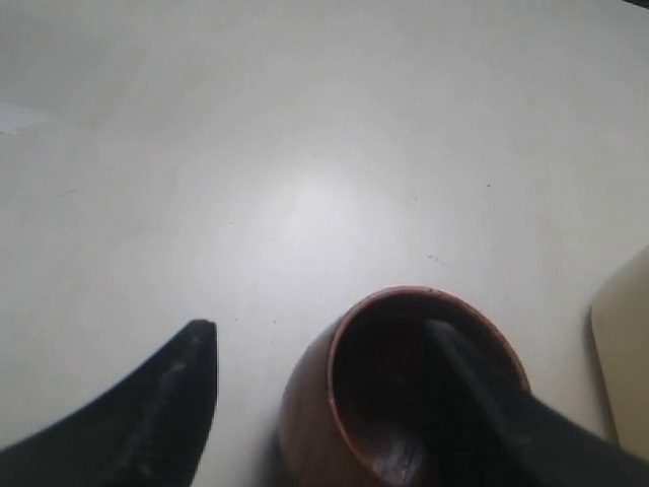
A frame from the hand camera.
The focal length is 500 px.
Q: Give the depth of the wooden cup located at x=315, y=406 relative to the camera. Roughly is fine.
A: 15 cm
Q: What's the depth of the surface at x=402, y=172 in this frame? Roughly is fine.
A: 32 cm
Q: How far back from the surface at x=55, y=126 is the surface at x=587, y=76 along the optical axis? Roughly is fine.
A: 15 cm
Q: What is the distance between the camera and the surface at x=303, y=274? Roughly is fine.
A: 26 cm
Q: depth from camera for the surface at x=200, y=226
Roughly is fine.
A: 26 cm
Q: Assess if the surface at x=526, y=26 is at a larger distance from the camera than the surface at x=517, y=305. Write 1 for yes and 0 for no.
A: 1
